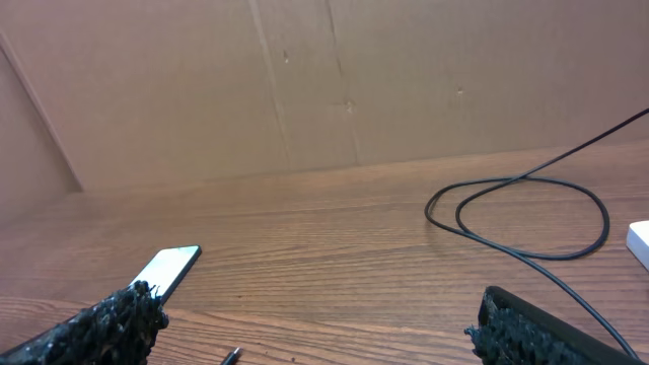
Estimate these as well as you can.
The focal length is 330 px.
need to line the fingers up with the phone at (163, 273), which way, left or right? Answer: left
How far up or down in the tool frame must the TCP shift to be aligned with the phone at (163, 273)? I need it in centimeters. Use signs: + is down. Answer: 23.6
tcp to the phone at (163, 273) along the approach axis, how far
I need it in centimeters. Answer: 28.9
